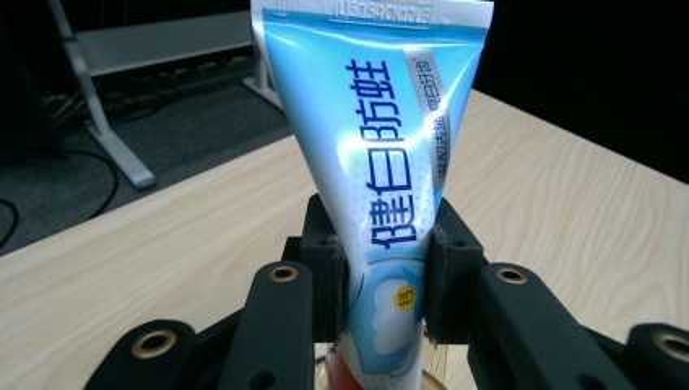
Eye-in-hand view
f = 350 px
[request] How far is the point at <525, 78> to the point at <252, 106>?
[a] 276 centimetres
[b] 137 centimetres
[reply] b
[request] Now determine: the point at <252, 106> or the point at <650, 148>, which is farther from the camera?
[a] the point at <252, 106>
[b] the point at <650, 148>
[reply] a
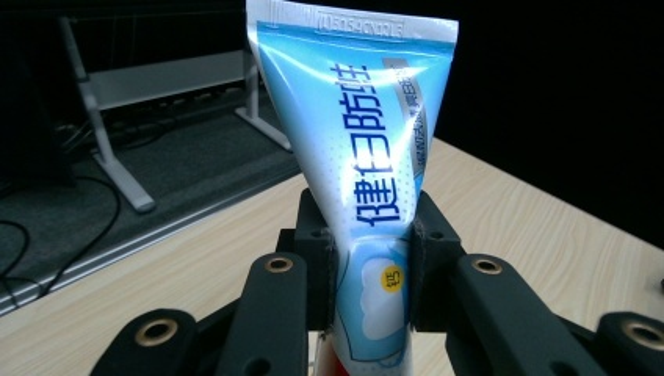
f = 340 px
[request] How far is the point at <617, 267> to the point at <407, 309>?
[a] 50 centimetres
[b] 5 centimetres
[c] 11 centimetres
[d] 23 centimetres
[reply] a
[request] Now determine: the point at <362, 135> or the point at <617, 267>, which is farther from the camera?
[a] the point at <617, 267>
[b] the point at <362, 135>
[reply] a
